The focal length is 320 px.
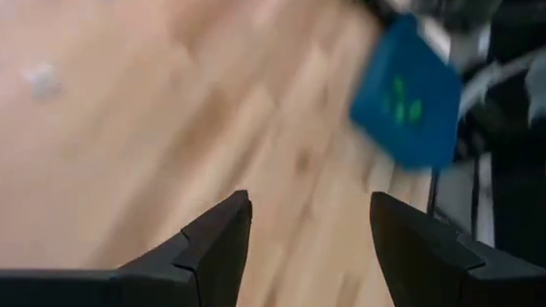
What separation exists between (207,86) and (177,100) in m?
0.044

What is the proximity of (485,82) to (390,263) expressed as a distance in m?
0.702

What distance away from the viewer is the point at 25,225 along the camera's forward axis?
26.1 cm

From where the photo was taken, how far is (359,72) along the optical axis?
0.563 metres

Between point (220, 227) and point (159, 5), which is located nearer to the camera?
point (220, 227)

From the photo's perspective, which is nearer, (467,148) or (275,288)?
(275,288)

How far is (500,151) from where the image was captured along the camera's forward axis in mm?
763

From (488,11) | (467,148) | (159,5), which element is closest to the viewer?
(159,5)

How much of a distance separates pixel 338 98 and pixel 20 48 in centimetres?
40.0

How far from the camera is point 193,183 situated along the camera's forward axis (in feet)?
1.133

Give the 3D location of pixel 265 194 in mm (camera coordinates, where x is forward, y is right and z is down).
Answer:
(388, -9, 50)

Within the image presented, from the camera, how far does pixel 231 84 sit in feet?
1.347

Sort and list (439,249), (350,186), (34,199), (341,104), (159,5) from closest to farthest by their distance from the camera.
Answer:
1. (439,249)
2. (34,199)
3. (159,5)
4. (350,186)
5. (341,104)

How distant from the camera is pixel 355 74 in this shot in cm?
55.7

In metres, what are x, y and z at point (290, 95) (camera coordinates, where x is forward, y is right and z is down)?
(0.458, 0.025, -0.083)

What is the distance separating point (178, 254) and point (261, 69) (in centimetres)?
40.4

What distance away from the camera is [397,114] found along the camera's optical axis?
58.4cm

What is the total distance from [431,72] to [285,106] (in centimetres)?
38.1

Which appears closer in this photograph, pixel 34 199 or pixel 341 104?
pixel 34 199

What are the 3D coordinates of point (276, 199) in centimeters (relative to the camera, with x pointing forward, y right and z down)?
(39.3, 0.5, 5.7)

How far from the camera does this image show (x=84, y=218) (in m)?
0.284

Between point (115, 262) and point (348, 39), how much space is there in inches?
19.83

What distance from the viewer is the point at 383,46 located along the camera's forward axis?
1.858 feet
